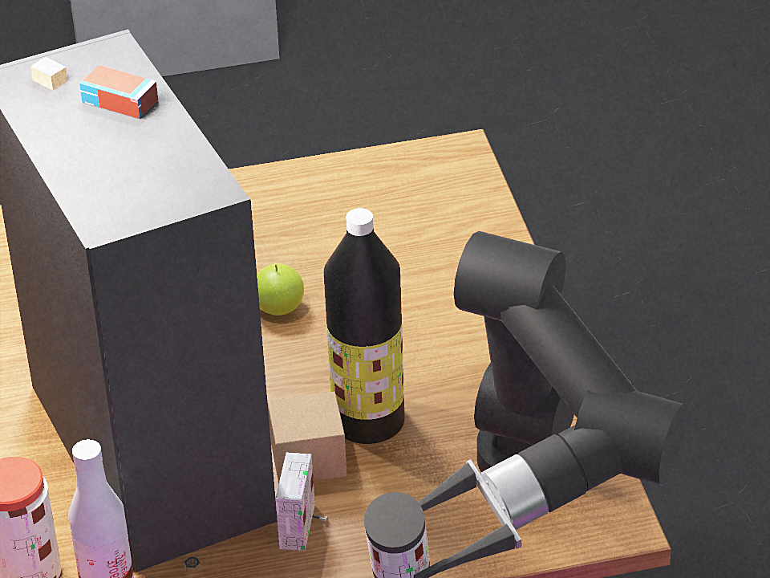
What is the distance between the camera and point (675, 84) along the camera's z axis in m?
4.532

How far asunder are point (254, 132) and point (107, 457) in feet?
6.591

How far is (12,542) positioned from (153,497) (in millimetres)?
161

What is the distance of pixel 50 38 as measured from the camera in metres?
4.723

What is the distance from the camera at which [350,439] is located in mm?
2721

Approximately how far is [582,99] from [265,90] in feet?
2.077

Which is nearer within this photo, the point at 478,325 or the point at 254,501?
the point at 254,501

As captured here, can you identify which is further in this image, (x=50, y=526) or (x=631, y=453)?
(x=50, y=526)

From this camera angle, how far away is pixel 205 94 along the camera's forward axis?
4.552m

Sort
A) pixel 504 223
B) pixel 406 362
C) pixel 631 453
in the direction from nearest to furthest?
pixel 631 453 → pixel 406 362 → pixel 504 223

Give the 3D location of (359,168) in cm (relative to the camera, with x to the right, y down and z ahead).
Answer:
(-3.5, -16.6, 313.8)

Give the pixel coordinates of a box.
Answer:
[309, 433]

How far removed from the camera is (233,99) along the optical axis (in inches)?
178.52

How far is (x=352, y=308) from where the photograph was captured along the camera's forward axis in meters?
2.584

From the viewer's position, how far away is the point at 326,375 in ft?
9.235

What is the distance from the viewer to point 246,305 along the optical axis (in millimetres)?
2406

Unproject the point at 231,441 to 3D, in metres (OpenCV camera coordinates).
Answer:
(-0.170, 0.169, 2.515)

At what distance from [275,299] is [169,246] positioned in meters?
0.562
